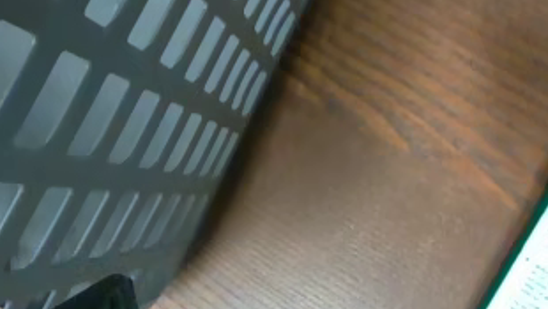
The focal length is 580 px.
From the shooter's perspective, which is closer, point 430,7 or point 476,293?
point 476,293

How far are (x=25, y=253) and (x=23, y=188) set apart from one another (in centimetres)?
3.0

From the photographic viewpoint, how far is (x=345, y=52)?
357 mm

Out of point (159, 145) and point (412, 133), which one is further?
point (412, 133)

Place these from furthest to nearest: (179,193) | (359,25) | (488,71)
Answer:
1. (359,25)
2. (488,71)
3. (179,193)

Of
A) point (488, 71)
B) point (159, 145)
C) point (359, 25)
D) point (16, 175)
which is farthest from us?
point (359, 25)

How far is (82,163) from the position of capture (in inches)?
7.75

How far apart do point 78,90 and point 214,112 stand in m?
0.116

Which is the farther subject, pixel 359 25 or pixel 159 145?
pixel 359 25

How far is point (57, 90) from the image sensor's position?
0.165m

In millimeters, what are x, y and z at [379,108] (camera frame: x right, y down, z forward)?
(65, -28, 346)

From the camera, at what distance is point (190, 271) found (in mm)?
367

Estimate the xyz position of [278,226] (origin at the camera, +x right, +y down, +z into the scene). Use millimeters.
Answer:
(4, 43, 354)

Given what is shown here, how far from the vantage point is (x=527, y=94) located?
32.3 centimetres

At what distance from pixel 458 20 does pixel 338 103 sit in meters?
0.091

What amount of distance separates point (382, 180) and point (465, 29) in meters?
0.107

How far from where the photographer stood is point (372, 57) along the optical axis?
35.2 cm

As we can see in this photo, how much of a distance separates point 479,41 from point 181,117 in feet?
0.629

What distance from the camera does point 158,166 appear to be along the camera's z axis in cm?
25.6

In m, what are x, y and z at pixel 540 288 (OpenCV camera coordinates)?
(0.134, 0.068, 0.279)

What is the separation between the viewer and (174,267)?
1.155ft

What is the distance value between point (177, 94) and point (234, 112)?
82mm

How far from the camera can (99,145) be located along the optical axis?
200 mm
